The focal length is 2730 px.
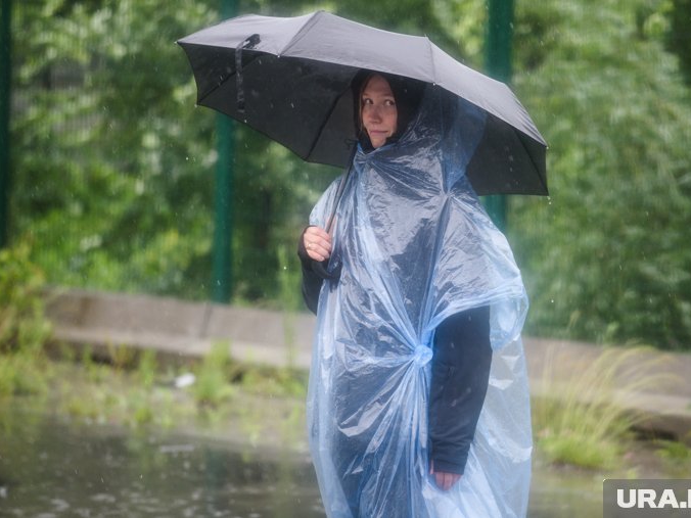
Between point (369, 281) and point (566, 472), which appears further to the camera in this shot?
point (566, 472)

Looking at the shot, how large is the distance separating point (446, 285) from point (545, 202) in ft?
28.3

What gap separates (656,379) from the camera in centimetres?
1567

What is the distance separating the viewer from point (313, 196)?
60.9 feet

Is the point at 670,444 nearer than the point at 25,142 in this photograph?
Yes

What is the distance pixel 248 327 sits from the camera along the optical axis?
18.6 m

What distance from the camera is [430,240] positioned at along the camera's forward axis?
8031 millimetres

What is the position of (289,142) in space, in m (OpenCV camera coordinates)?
(-0.20, -0.41, 9.67)

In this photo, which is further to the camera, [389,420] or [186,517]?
[186,517]

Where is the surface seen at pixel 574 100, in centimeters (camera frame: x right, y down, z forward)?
(138, -95, 1636)

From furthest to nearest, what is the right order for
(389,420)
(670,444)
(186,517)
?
(670,444) > (186,517) > (389,420)

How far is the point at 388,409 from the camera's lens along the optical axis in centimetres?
787

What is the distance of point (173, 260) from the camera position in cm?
1983

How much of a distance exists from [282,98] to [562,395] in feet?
19.3

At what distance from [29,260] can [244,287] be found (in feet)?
7.26

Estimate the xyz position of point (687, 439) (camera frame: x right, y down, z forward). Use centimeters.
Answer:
(186, 99, 1485)

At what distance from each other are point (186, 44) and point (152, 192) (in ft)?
35.5

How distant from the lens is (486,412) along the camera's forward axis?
8.17m

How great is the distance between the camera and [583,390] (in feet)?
49.8

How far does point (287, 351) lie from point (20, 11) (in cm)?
514

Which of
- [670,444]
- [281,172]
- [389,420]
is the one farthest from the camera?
[281,172]

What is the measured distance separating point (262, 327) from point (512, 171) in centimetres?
942

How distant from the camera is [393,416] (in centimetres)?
785
